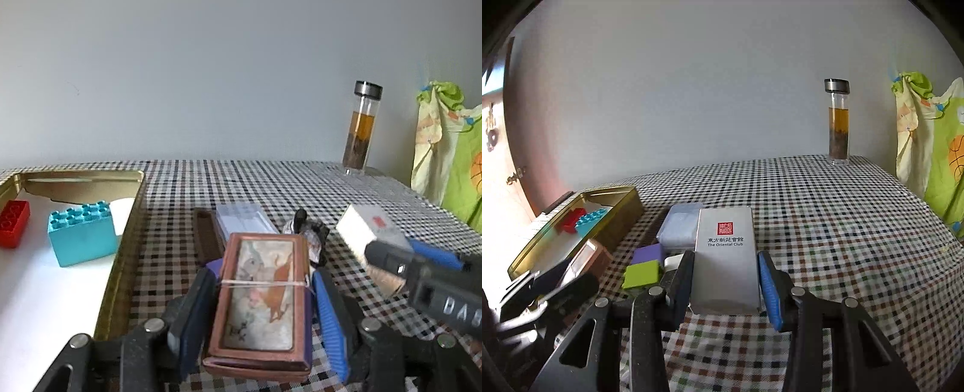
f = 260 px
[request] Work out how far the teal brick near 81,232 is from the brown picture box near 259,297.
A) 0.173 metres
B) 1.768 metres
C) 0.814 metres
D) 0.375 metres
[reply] A)
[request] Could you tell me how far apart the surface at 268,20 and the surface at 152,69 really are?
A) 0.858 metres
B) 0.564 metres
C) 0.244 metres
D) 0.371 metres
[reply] C)
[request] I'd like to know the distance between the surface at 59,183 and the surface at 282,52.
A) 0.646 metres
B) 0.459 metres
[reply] B)
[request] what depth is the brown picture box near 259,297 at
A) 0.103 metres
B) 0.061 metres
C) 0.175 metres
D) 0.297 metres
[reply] A)
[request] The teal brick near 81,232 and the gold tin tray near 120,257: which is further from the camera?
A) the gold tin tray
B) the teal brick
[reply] B)
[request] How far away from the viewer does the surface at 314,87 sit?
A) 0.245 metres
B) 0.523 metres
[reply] B)
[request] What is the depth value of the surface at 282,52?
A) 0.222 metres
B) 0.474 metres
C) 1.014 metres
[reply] B)
